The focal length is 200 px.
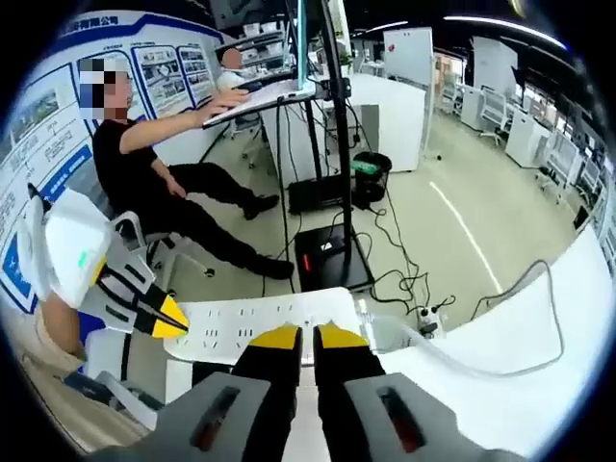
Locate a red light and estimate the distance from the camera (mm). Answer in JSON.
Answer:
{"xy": [307, 262], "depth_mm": 1062}

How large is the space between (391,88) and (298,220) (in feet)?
4.047

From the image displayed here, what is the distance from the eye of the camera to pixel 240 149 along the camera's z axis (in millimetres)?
2518

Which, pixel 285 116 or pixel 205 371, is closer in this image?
pixel 205 371

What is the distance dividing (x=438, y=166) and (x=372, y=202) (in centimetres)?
93.4

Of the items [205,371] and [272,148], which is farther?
[272,148]

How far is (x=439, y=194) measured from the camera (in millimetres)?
1328

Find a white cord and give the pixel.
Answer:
(561, 345)

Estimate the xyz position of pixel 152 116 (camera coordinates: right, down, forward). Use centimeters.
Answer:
(-157.3, -119.3, 133.9)

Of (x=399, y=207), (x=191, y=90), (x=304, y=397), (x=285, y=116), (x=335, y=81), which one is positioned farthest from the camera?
(x=191, y=90)

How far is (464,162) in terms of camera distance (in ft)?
5.270

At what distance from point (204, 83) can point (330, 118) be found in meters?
2.871

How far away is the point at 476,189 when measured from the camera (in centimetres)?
131.7

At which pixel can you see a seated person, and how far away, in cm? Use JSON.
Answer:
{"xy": [164, 183], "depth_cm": 85.7}

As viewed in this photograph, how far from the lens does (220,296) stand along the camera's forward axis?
42.59 inches

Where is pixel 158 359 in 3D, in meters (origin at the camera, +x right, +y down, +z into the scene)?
(-0.928, 0.779, 0.819)

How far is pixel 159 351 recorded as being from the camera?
0.856 m

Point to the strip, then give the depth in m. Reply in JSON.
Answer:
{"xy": [269, 313], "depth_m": 0.197}

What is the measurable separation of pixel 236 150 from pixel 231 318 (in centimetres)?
281.2

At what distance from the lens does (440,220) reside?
1167mm

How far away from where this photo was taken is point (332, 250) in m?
1.083
